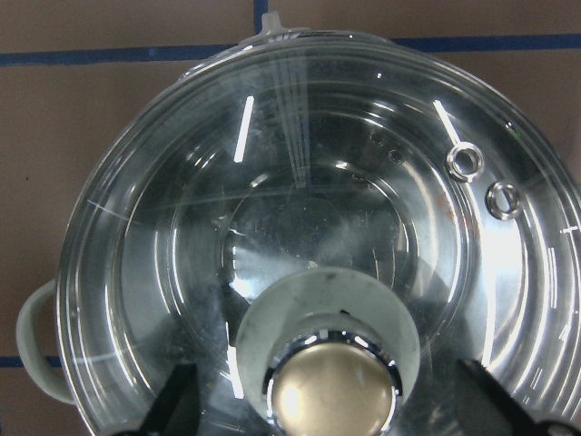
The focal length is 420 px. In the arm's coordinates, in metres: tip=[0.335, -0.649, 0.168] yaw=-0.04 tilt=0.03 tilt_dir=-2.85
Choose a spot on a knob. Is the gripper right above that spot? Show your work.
Knob: at (330, 394)
Going straight down, the gripper lands at: (323, 370)
Error right in the image ≈ 0.002 m
Error up in the image ≈ 0.006 m (measured parallel to the ground, though from here the point appears below the landing spot)
Image right, in the arm's axes = (cos(yaw), sin(yaw)) = (cos(-0.04), sin(-0.04)) = (0.999, -0.040)
Image up, in the arm's axes = (-sin(yaw), cos(yaw)) = (0.040, 0.999)
Move = error right · image right + error up · image up = 0.002 · (0.999, -0.040) + 0.006 · (0.040, 0.999) = (0.002, 0.006) m
Target = tip + move = (0.335, -0.649) + (0.002, 0.006) = (0.337, -0.643) m
Length of the move = √(0.002² + 0.006²) = 0.006 m
Lined up (within 0.02 m)? 0.006 < 0.02, so yes
